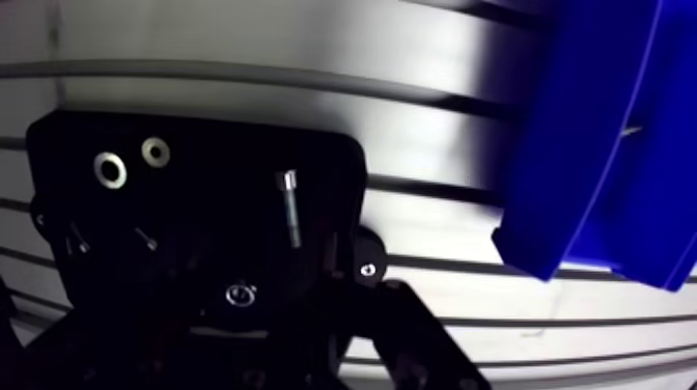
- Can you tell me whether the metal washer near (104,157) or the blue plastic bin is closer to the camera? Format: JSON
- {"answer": "blue plastic bin"}
